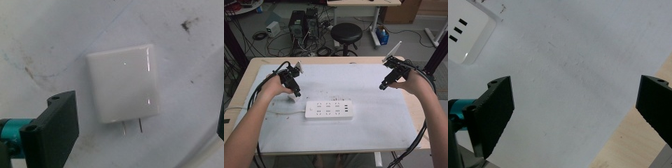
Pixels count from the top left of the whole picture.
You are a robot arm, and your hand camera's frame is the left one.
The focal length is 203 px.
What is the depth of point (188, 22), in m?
0.150
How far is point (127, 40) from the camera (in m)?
0.153
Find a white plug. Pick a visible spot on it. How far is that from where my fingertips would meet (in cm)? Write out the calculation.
Where the fingertips would meet: pixel (148, 105), depth ≈ 11.2 cm
White plug: pixel (124, 89), depth ≈ 16.0 cm
Forward = object depth − fingertip depth = 16.0 − 11.2 = 4.8 cm
Right of the fingertips ≈ -1.5 cm
Down from the fingertips ≈ -1.2 cm
Straight-line distance = √(forward² + right² + down²) = √(4.8² + (-1.5)² + (-1.2)²) = 5.2 cm
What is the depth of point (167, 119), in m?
0.169
